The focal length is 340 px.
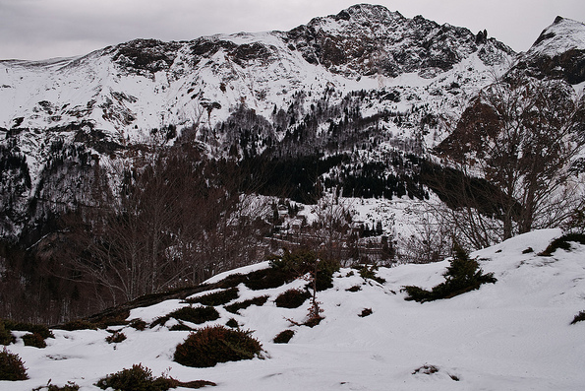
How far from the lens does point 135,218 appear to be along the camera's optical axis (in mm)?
18006

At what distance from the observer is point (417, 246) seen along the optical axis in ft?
108

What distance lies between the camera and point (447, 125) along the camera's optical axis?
53.6 feet

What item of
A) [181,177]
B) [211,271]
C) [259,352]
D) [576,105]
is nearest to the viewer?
[259,352]

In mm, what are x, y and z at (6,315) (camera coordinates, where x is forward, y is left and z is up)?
(54929, 46714, -19582)

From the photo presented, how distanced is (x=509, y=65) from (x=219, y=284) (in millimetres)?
17846

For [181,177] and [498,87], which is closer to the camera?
[498,87]

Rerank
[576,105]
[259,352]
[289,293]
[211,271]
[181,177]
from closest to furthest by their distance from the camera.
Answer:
1. [259,352]
2. [289,293]
3. [576,105]
4. [181,177]
5. [211,271]

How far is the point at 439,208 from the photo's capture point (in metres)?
17.2

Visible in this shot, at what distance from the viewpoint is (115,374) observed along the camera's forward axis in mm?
4496

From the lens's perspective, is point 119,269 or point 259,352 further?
point 119,269

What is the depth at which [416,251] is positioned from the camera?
30.9 meters

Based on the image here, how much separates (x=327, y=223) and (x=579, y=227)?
1497 centimetres

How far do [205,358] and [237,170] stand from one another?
17219 millimetres

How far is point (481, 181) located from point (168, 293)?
14972 mm

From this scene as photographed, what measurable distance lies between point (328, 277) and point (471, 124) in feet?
31.2

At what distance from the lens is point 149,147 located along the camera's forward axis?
63.0 ft

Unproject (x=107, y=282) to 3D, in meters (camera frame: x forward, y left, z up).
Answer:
(17.92, 9.83, -4.60)

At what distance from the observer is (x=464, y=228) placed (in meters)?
17.4

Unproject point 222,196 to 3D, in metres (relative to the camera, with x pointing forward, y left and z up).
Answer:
(21.12, 4.38, -0.06)

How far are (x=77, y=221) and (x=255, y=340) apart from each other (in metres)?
17.0

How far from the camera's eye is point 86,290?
154ft

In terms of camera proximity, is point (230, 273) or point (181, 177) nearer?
point (230, 273)
